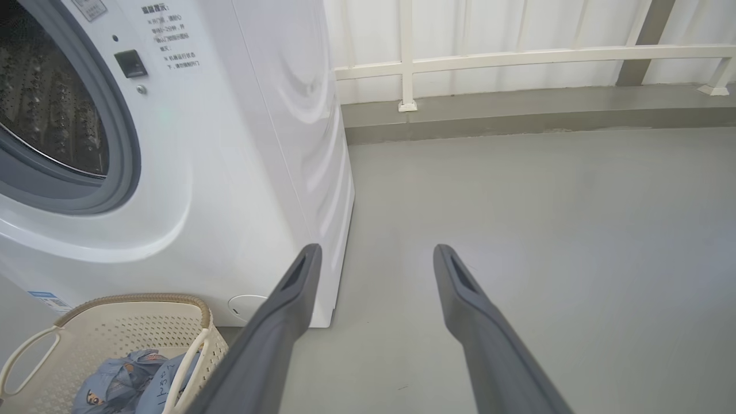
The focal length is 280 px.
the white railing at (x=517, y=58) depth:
929 mm
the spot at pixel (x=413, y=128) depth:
1006 mm
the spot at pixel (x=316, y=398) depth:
423 mm
